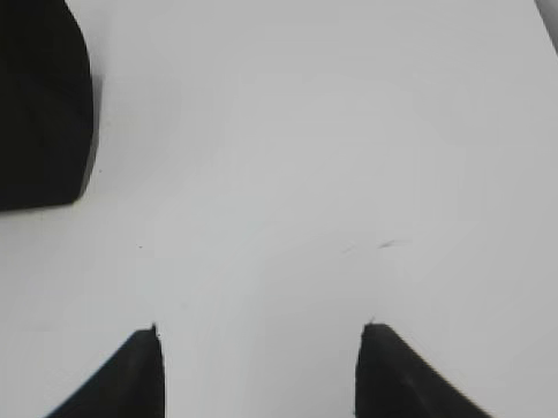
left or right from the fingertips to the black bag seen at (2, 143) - Left
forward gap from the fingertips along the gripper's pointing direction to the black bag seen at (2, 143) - 10 in
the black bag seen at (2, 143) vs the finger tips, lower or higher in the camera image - Higher
